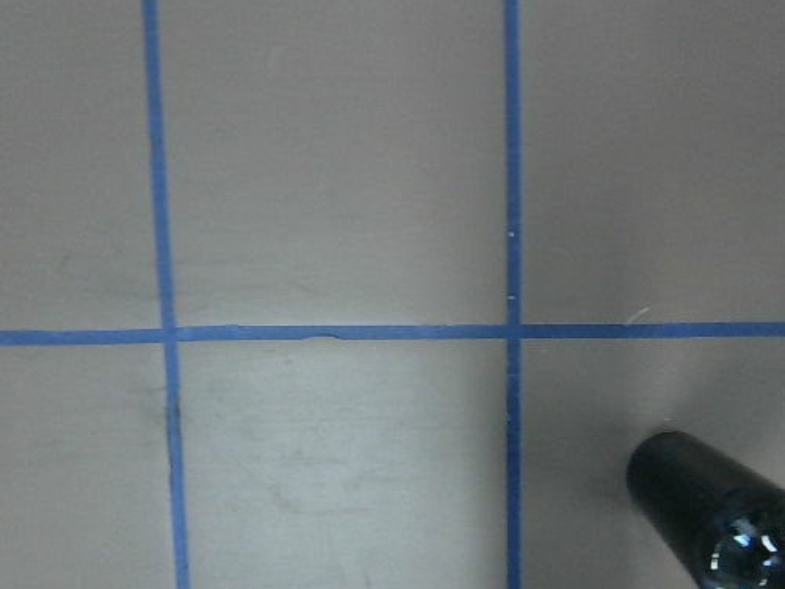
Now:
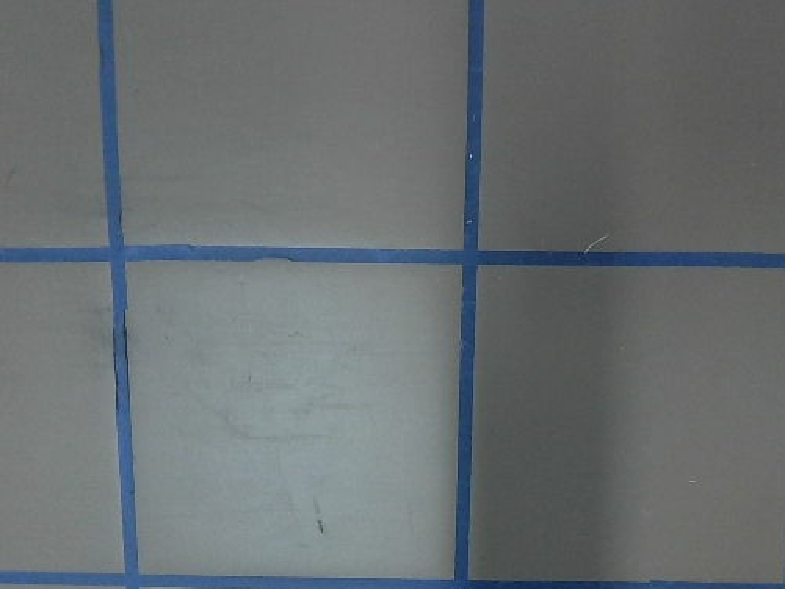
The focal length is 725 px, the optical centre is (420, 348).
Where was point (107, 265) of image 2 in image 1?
[159, 346]
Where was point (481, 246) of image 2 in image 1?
[524, 321]
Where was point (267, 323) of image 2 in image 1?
[316, 400]
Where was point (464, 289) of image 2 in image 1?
[509, 362]
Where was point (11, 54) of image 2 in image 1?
[69, 148]
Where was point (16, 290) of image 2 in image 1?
[72, 373]
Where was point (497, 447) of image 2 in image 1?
[544, 517]
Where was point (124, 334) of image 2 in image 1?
[177, 413]
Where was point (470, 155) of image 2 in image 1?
[512, 234]
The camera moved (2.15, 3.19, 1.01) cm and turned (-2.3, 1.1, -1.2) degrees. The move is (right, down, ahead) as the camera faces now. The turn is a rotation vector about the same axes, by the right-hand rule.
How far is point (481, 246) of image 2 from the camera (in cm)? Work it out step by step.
Match in image 1: (524, 321)
Lens distortion: small
Corrected for the turn = (524, 321) rotated by (2.3, -1.1, 1.2) degrees = (511, 294)
Shift in y = 294 - 246 = 48 px
Pixels from centre = 294 - 348 = -54 px
Depth = (focal length * move down - pixels from centre * move ahead) / shift = (725 * 3.19 - (-54) * 1.01) / 48 = (2312.75 - (-54.54)) / 48 = 2367.29 / 48 = 49.3 cm
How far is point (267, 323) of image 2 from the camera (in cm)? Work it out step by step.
Match in image 1: (316, 400)
Lens distortion: small
Corrected for the turn = (316, 400) rotated by (2.3, -1.1, 1.2) degrees = (301, 369)
Shift in y = 369 - 323 = 46 px
Pixels from centre = 369 - 348 = 21 px
Depth = (focal length * move down - pixels from centre * move ahead) / shift = (725 * 3.19 - 21 * 1.01) / 46 = (2312.75 - 21.21) / 46 = 2291.54 / 46 = 49.8 cm
